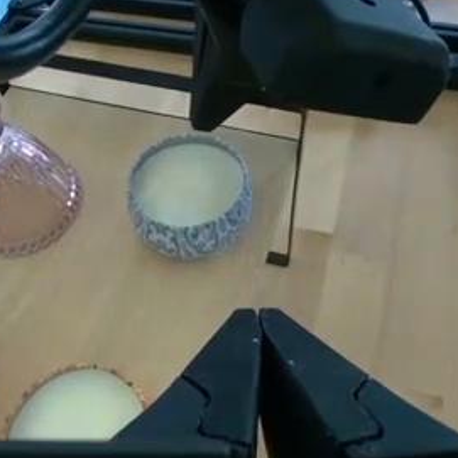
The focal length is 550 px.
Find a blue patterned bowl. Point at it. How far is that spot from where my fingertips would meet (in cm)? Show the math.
Where the fingertips would meet: pixel (253, 332), depth ≈ 11.0 cm
Blue patterned bowl: pixel (188, 186), depth ≈ 27.2 cm
Ahead = object depth - fingertip depth = 27.2 - 11.0 = 16.2 cm
Right of the fingertips ≈ -1.7 cm
Down from the fingertips ≈ -4.4 cm
Total distance = √(ahead² + right² + down²) = √(16.2² + (-1.7)² + (-4.4)²) = 16.9 cm
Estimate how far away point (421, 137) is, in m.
0.50
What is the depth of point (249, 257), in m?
0.28
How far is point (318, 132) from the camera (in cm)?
51.4
